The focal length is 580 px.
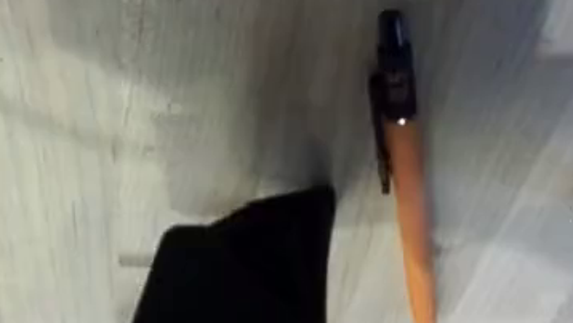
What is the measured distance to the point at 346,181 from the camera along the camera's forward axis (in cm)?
19.8

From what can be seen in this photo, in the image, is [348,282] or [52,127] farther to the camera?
[348,282]

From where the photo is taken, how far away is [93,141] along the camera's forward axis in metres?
0.19

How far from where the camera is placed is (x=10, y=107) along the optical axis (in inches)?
7.04

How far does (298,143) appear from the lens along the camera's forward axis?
0.19 metres

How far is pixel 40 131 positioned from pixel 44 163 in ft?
0.04

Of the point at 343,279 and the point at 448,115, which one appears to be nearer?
the point at 448,115

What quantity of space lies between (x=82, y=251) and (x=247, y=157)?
0.247 ft

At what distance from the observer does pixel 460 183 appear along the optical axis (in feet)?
0.65

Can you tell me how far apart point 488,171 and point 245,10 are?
0.324ft

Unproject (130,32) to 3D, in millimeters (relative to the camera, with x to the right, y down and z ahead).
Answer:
(-43, -36, 164)

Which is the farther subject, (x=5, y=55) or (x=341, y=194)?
(x=341, y=194)

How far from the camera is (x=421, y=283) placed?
0.22m

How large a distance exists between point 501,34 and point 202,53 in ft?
0.28

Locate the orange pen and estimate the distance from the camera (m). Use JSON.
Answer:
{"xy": [408, 216], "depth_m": 0.197}

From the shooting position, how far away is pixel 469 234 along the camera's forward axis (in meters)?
0.21

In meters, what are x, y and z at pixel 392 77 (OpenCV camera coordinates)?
(0.030, -0.024, 0.162)

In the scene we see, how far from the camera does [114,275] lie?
22.6 cm
